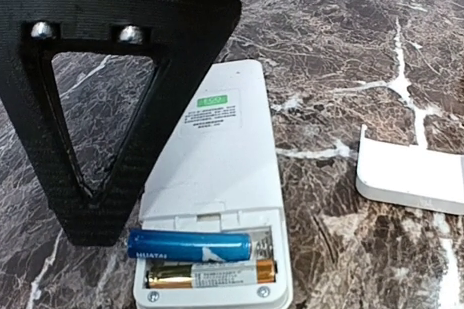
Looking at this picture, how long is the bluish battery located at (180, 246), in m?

Maybe 0.041m.

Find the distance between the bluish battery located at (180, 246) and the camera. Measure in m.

Somewhere near 0.113m.

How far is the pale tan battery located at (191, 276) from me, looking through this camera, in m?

That's 0.110m.

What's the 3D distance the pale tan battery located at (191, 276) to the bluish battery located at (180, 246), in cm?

Estimated: 1.1cm.

